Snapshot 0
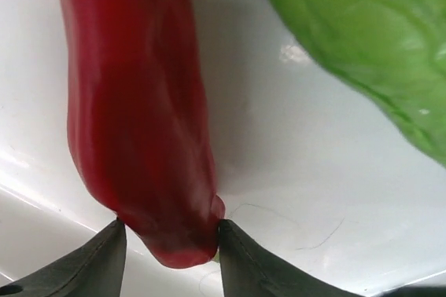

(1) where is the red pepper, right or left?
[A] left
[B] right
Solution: A
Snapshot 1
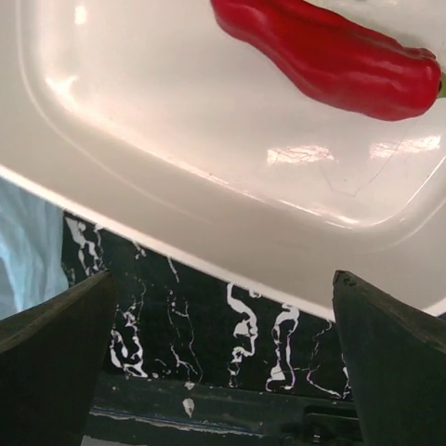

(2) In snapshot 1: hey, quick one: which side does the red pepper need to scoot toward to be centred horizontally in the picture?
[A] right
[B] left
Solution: B
